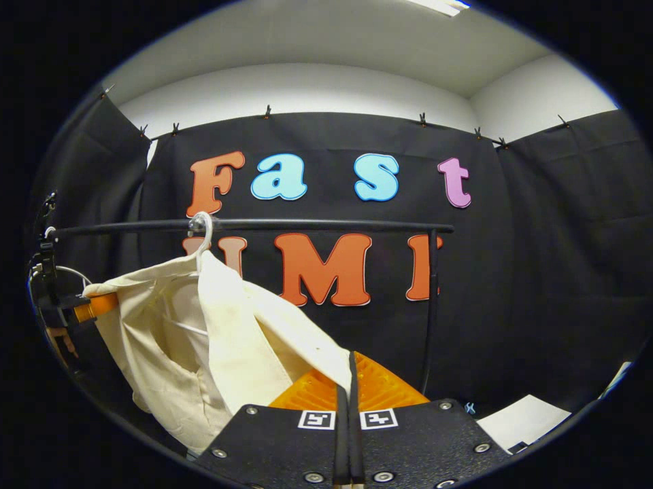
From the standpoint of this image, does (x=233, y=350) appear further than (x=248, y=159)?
No

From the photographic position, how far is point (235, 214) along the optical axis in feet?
2.887

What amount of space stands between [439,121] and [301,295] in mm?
1463

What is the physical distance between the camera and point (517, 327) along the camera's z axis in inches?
31.14

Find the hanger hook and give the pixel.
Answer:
(202, 227)

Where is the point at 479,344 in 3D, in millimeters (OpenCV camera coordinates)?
(821, 618, 833)

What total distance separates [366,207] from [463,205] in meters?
0.502

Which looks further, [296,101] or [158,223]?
[296,101]

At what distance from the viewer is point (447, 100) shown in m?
1.127

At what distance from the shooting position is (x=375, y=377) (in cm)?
9.8

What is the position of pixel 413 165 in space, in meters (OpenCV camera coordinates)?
(0.416, -0.440, 0.924)

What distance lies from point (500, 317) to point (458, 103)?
5.884 ft

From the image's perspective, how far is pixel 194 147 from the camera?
0.889 meters

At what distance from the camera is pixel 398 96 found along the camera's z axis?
1102 millimetres

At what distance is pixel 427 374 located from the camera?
1.304 ft

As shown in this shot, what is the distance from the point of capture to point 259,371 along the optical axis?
129 millimetres

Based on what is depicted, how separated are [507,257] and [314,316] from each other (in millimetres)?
1062

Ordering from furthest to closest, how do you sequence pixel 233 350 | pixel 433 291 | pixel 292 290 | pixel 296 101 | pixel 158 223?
pixel 296 101, pixel 292 290, pixel 433 291, pixel 158 223, pixel 233 350
